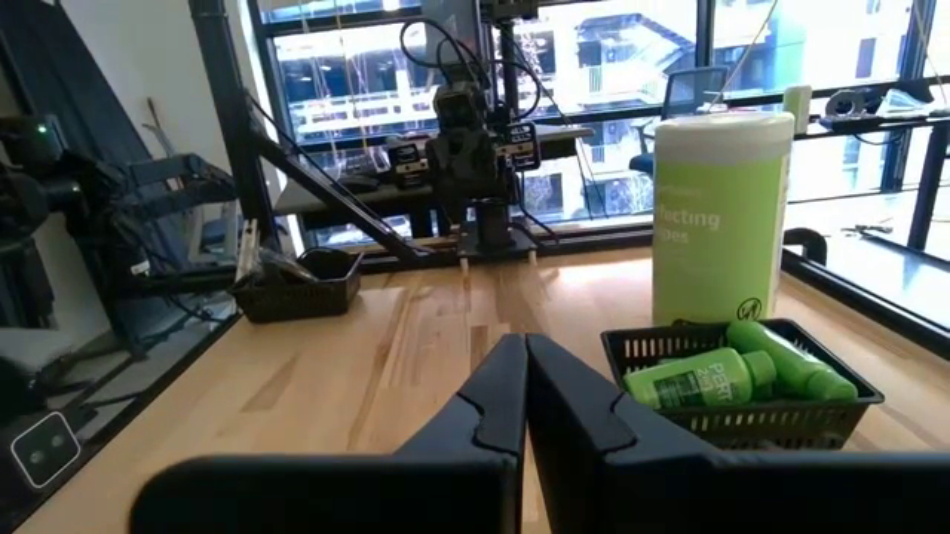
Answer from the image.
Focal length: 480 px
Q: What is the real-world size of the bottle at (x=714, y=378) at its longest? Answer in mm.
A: Roughly 97 mm
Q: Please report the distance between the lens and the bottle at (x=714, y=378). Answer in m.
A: Roughly 0.315 m
